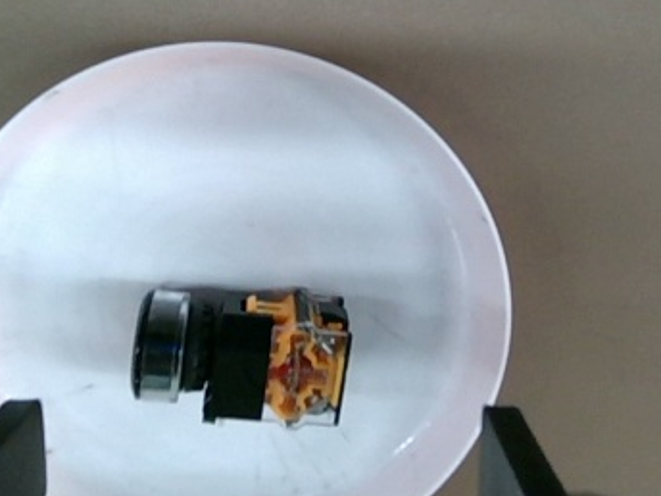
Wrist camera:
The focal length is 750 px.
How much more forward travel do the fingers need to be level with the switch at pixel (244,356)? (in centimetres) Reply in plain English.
Measured along the approach axis, the fingertips are short of the switch at pixel (244,356) by 6 centimetres.
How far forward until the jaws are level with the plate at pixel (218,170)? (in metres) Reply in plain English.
The gripper's remaining advance to be level with the plate at pixel (218,170) is 0.08 metres.
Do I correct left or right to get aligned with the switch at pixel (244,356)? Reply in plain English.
From the hand's current position, the switch at pixel (244,356) is to the left.
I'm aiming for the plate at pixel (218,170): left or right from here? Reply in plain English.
From the hand's current position, the plate at pixel (218,170) is to the left.
